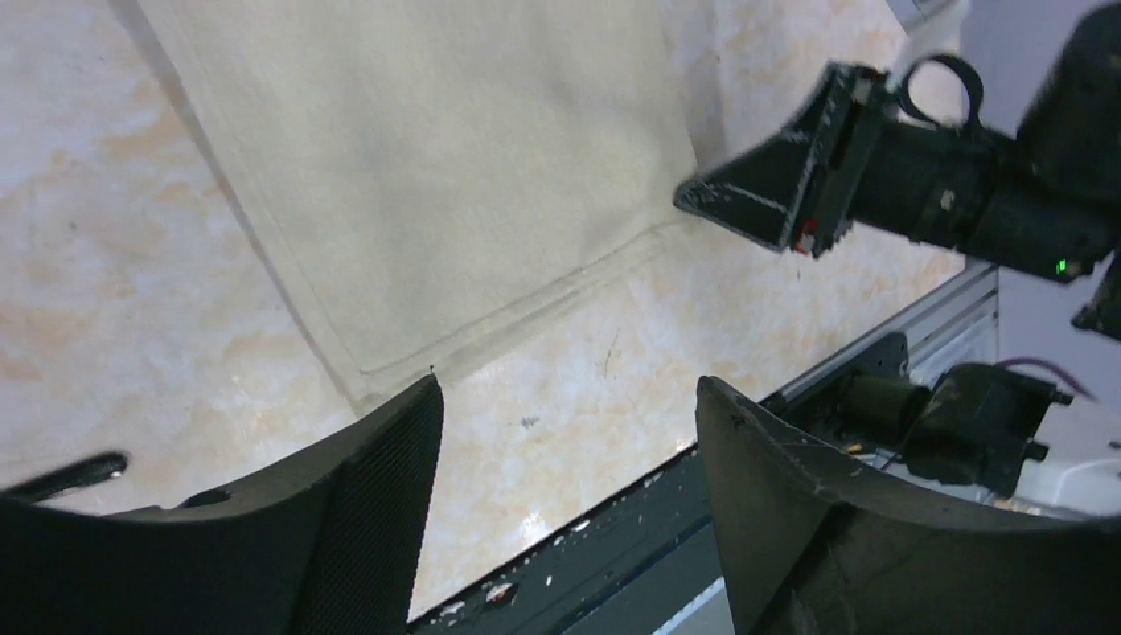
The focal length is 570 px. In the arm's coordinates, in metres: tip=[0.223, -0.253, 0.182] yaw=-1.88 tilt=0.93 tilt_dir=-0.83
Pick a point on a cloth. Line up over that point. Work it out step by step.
Cloth: pixel (450, 135)
Going straight down, the gripper lands at: (387, 327)
Gap right in the picture ≈ 0.034 m
Gap up in the picture ≈ 0.098 m
Picture right, in the arm's axes = (cos(yaw), sin(yaw)) = (cos(-1.88), sin(-1.88)) = (-0.304, -0.953)
Picture up, in the arm's axes = (-sin(yaw), cos(yaw)) = (0.953, -0.304)
Move = gap right × picture right + gap up × picture up = 0.034 × (-0.304, -0.953) + 0.098 × (0.953, -0.304) = (0.083, -0.062) m
Goal = tip + move = (0.223, -0.253) + (0.083, -0.062) = (0.306, -0.315) m
Distance to move = √(0.083² + (-0.062)²) = 0.104 m
Lined up before moving (within 0.02 m)? 0.104 ≥ 0.02, so no
